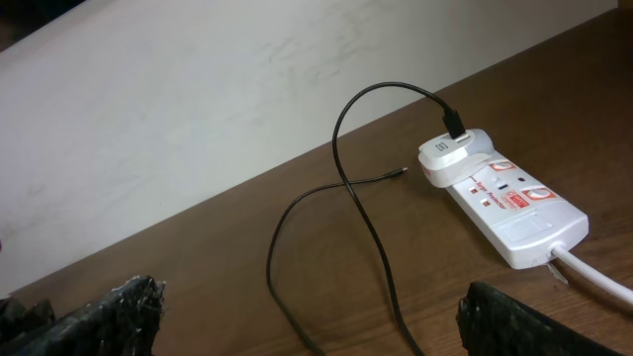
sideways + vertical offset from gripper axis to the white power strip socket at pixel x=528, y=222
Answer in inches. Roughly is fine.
right by 7 inches, down by 3 inches
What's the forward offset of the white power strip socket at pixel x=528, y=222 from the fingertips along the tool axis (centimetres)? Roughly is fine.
15 centimetres
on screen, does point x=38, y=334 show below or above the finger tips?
below
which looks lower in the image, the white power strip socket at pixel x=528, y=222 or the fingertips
the fingertips
